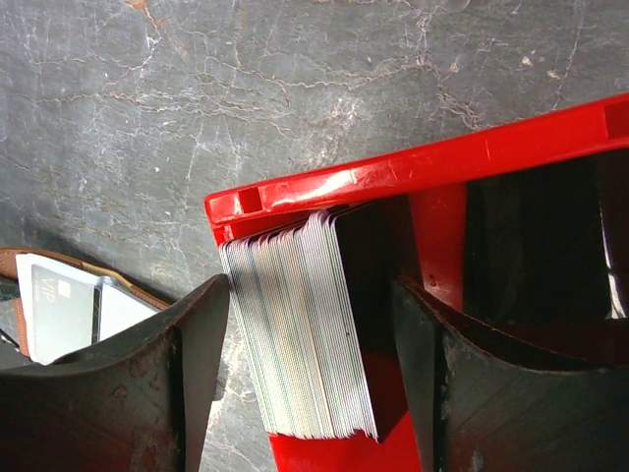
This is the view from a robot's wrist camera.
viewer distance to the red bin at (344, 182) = 3.9 in
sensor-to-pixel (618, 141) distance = 2.9 in
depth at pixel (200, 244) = 8.9 in
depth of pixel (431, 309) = 4.1 in
